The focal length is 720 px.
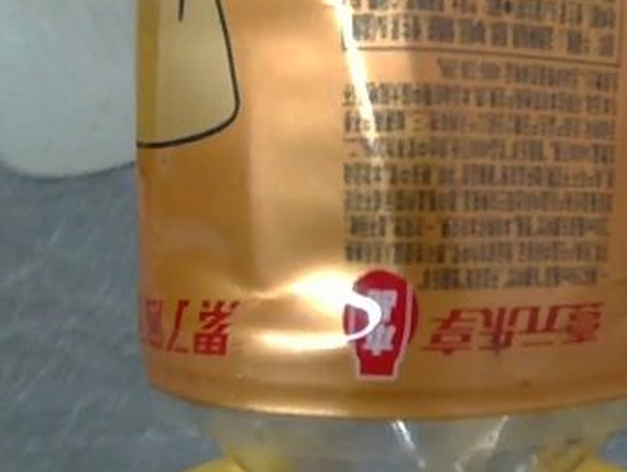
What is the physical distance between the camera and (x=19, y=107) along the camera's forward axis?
0.468 m

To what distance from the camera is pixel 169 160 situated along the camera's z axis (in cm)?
7.1

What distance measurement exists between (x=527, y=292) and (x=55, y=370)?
359 millimetres

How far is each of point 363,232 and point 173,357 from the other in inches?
0.96

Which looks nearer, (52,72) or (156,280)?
(156,280)

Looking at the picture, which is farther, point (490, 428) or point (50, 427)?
point (50, 427)

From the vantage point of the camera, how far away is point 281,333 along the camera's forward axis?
64 mm

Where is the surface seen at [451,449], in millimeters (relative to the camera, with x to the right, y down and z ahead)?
(12, 18, 60)

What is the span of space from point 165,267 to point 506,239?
3.3 cm

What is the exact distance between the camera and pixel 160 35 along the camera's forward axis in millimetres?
70

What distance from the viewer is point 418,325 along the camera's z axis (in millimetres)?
60

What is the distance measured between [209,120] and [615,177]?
0.037 metres

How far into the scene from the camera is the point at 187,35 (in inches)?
2.59

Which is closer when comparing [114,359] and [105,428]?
[105,428]

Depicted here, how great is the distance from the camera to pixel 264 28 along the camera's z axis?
61 mm

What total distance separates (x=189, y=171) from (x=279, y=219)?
0.011 m

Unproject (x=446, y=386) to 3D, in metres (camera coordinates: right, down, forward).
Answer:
(0.011, 0.013, 0.059)

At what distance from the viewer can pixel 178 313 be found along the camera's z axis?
71 millimetres

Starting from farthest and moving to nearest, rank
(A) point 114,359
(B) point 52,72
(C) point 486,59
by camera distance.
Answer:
(B) point 52,72, (A) point 114,359, (C) point 486,59

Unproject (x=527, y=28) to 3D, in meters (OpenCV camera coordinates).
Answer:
(0.018, -0.018, 0.059)

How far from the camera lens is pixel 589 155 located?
6.2 cm

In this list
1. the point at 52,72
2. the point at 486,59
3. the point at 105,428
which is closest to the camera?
the point at 486,59
